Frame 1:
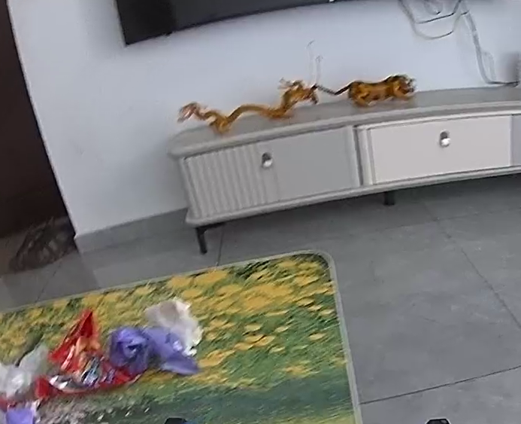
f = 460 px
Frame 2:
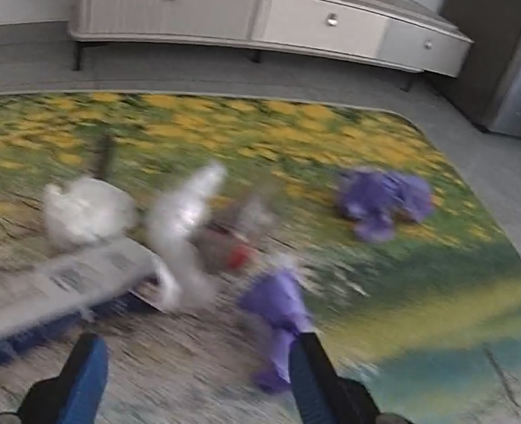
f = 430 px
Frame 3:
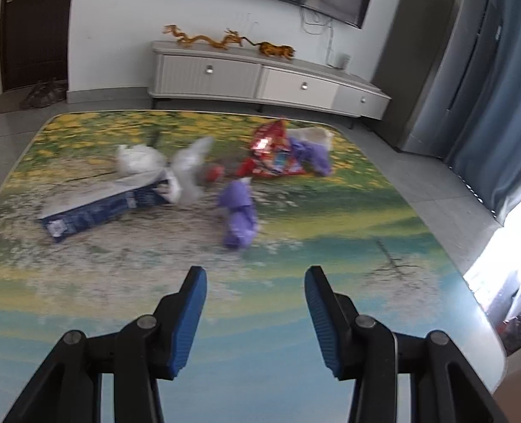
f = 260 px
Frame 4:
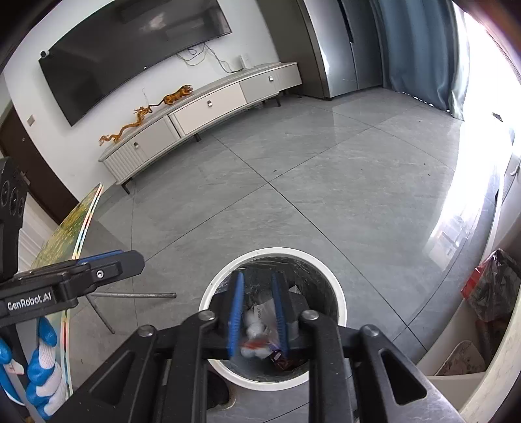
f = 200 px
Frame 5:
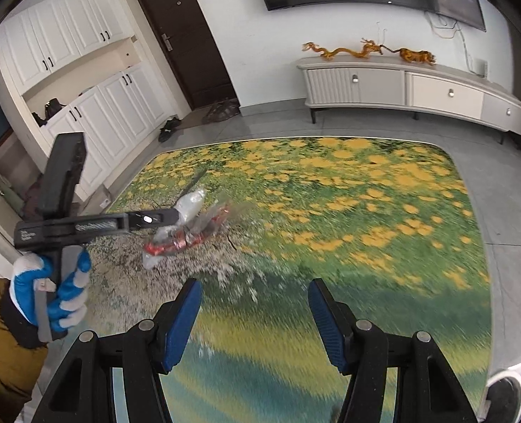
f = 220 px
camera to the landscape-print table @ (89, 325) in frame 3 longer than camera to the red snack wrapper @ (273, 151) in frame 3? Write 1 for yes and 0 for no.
0

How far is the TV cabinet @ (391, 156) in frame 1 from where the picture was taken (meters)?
approx. 1.60 m

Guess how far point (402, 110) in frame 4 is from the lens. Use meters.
approx. 1.05 m

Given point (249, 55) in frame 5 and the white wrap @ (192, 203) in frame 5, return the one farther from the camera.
point (249, 55) in frame 5

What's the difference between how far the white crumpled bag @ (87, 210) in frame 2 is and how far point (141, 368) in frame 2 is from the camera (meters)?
approx. 0.04 m

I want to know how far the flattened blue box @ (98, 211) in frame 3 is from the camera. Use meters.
approx. 0.21 m

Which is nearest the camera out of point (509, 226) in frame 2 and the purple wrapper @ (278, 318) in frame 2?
the purple wrapper @ (278, 318) in frame 2

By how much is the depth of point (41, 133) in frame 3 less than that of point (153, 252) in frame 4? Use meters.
0.56 m

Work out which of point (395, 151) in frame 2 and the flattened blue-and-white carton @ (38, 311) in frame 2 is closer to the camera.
the flattened blue-and-white carton @ (38, 311) in frame 2

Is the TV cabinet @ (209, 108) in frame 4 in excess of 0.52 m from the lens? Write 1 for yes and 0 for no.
1

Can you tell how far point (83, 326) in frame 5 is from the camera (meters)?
approx. 0.19 m

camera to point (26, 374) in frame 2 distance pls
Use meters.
approx. 0.18 m

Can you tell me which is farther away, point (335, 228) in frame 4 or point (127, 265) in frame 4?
point (335, 228) in frame 4

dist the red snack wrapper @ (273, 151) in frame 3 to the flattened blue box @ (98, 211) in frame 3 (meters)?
approx. 0.21 m

